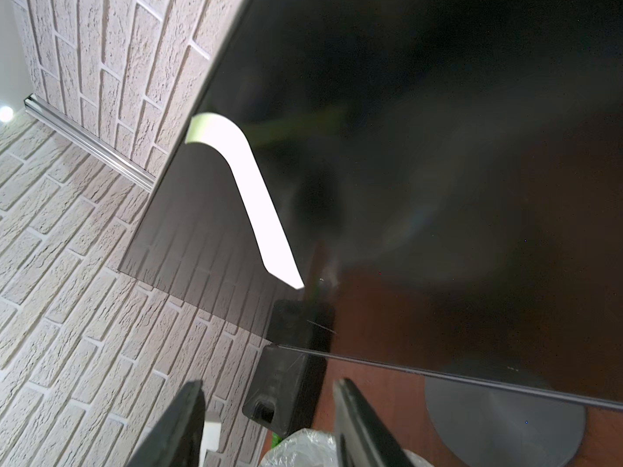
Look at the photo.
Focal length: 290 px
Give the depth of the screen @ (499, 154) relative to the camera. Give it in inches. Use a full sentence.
In this image, the depth of the screen @ (499, 154) is roughly 3.8 in.

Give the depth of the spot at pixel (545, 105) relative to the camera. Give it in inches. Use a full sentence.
In this image, the depth of the spot at pixel (545, 105) is roughly 3.3 in.

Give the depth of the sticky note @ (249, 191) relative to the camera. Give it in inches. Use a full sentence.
In this image, the depth of the sticky note @ (249, 191) is roughly 5.6 in.

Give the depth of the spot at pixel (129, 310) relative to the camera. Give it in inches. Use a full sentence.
In this image, the depth of the spot at pixel (129, 310) is roughly 27.6 in.

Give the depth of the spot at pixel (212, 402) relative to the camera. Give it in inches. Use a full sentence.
In this image, the depth of the spot at pixel (212, 402) is roughly 31.3 in.

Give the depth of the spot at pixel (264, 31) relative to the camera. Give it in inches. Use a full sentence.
In this image, the depth of the spot at pixel (264, 31) is roughly 3.0 in.

